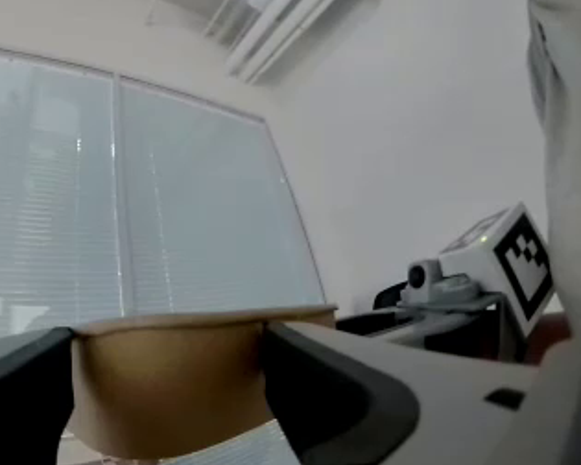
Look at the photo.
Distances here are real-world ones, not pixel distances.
As the crow flies, the spot at pixel x=104, y=71 to the spot at pixel x=181, y=364 is 1552 millimetres.
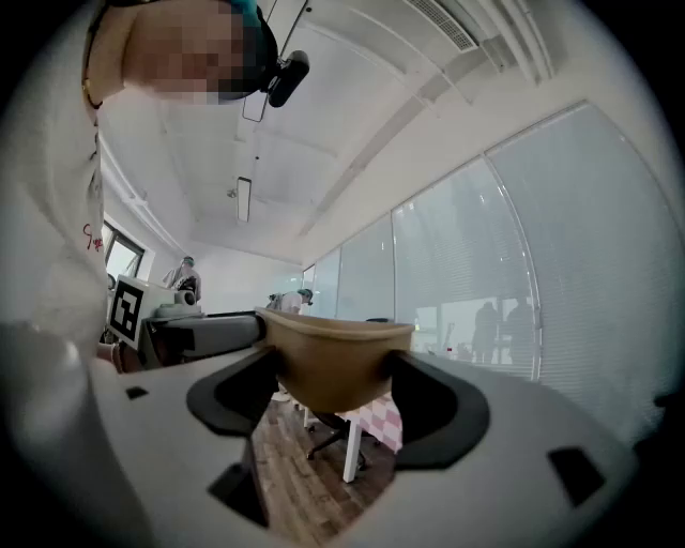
As the crow flies, the spot at pixel x=213, y=157 to the spot at pixel x=366, y=288 is 3138 millimetres.
